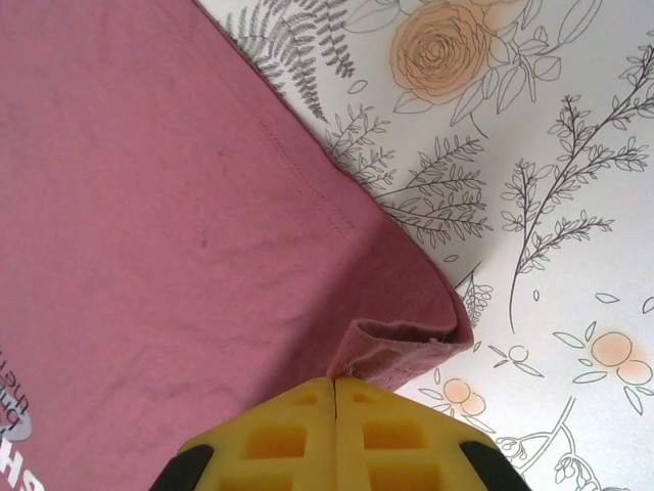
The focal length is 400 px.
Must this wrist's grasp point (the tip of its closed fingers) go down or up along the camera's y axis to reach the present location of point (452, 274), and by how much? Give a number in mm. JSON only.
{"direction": "up", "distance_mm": 24}

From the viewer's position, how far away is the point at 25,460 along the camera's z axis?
304mm

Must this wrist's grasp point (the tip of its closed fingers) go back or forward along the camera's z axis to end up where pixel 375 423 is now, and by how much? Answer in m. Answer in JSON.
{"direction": "back", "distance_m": 0.022}

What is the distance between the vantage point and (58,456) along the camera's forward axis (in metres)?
0.284

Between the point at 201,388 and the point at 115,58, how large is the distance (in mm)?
203

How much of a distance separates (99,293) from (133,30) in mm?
163

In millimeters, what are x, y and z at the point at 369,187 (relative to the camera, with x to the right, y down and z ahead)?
(17, -25, 174)

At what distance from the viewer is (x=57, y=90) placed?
265 millimetres

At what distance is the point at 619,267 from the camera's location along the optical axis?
0.446 ft

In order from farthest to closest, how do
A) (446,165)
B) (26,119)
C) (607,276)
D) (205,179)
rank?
(26,119), (205,179), (446,165), (607,276)

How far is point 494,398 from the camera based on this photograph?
156 mm

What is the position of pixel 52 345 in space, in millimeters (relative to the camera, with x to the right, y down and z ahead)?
(-197, 71, 280)

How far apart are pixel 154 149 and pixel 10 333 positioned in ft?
0.664

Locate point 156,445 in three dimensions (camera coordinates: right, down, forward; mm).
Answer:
(-105, 122, 240)

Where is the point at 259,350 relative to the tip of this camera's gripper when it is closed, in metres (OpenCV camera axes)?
(-0.038, 0.018, 0.112)

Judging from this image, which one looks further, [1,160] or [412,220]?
[1,160]

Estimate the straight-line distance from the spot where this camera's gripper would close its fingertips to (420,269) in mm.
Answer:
86

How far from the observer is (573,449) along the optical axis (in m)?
0.145

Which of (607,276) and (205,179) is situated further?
(205,179)

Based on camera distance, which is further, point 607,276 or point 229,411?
point 229,411

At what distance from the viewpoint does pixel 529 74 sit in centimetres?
14.4

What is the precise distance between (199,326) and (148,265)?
0.051m

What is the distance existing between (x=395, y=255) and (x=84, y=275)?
0.213 metres

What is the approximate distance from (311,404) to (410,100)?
0.428ft

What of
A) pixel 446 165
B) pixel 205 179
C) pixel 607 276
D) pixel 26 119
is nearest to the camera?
pixel 607 276

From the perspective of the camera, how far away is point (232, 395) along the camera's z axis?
0.214 meters

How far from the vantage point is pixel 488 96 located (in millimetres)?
151
